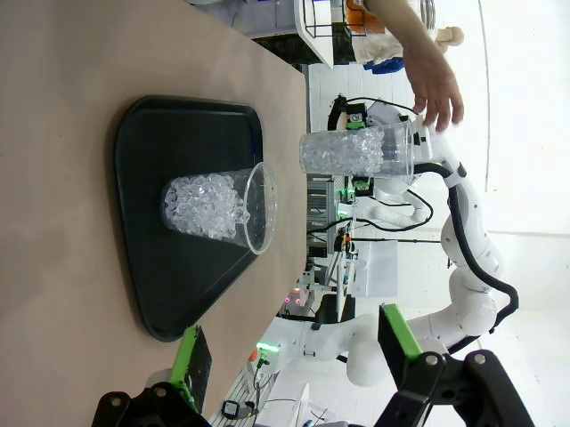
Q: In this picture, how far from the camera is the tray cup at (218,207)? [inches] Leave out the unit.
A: 11.5
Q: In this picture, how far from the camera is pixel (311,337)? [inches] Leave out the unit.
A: 32.8
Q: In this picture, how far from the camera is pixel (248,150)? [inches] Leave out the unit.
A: 20.2
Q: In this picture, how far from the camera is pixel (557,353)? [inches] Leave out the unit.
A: 91.8
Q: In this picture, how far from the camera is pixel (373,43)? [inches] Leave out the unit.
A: 73.6
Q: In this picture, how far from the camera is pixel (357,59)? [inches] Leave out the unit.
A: 79.4
